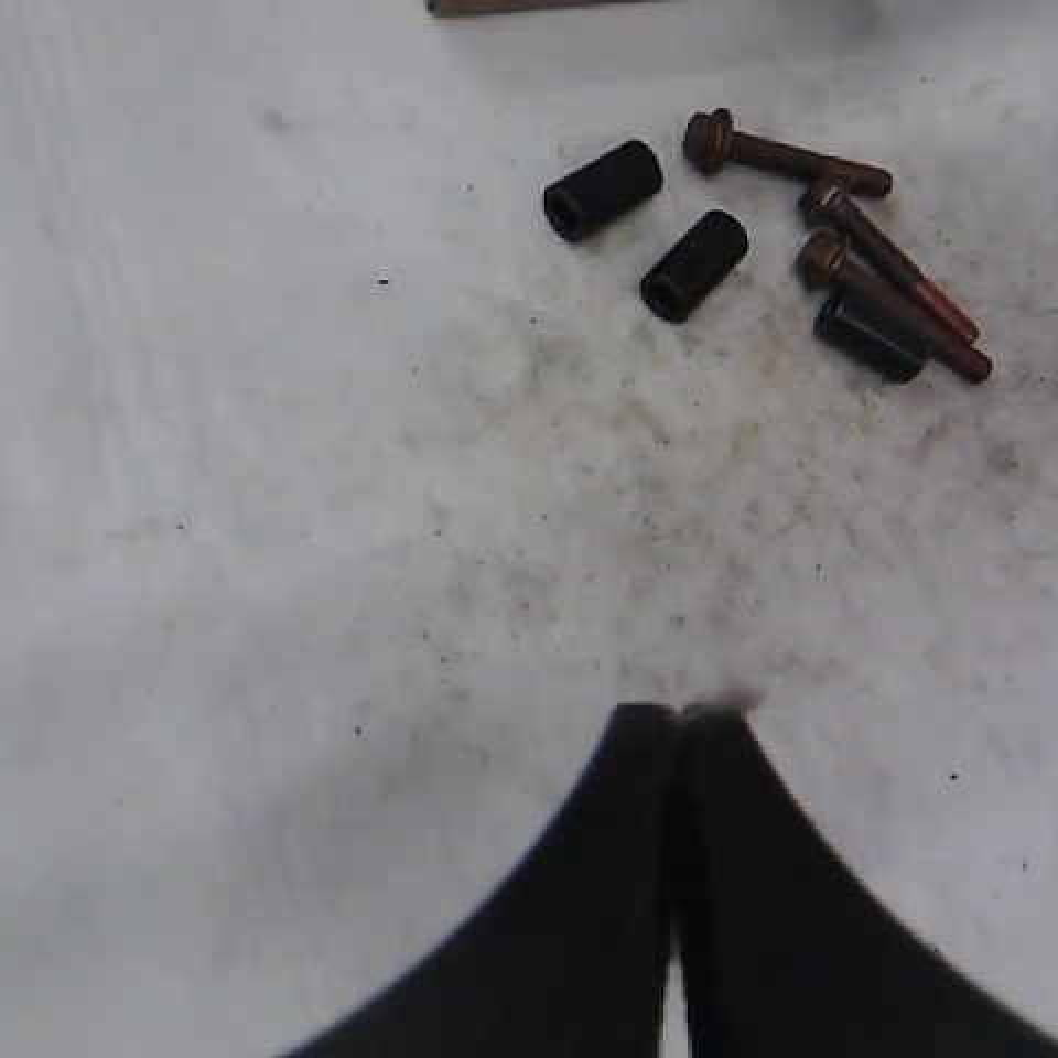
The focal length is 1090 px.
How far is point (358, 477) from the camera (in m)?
0.28
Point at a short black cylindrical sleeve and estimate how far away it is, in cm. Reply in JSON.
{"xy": [605, 192], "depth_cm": 31.8}
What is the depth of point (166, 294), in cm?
28.0
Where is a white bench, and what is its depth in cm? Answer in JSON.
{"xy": [214, 554], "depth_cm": 26.4}
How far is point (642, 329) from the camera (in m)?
0.33
